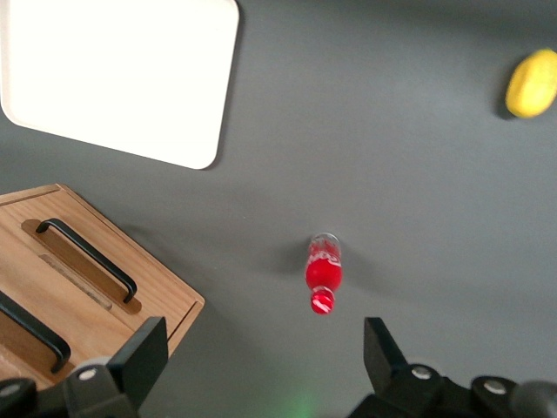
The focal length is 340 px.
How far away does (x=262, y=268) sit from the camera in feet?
2.00

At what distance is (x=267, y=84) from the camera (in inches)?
20.44

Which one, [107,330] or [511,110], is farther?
[511,110]

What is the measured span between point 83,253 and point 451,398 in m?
0.55

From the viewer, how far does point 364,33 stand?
1.592 ft

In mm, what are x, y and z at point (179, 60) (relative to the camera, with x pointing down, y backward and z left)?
(-233, -521, 161)

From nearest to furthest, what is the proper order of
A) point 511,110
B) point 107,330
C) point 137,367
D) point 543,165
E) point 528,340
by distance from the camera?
point 137,367
point 107,330
point 511,110
point 543,165
point 528,340

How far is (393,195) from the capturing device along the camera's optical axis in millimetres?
546

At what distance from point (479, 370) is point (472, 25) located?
589 millimetres

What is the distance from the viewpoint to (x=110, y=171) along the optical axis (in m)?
0.59

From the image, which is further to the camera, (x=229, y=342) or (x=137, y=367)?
(x=229, y=342)

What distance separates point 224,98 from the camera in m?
0.53

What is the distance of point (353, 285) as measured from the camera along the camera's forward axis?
0.60m

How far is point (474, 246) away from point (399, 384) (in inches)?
21.44

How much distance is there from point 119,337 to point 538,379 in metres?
0.72

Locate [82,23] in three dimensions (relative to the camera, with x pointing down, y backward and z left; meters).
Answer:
(-0.292, -0.521, 0.314)

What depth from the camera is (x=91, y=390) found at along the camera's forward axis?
0.302 ft

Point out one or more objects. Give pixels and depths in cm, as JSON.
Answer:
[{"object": "red bottle", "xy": [322, 274], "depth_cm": 44.8}, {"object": "cream tray", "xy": [123, 78], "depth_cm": 53.8}, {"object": "yellow lemon", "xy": [531, 83], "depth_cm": 43.9}, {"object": "black bar handle", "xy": [37, 329], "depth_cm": 34.5}]
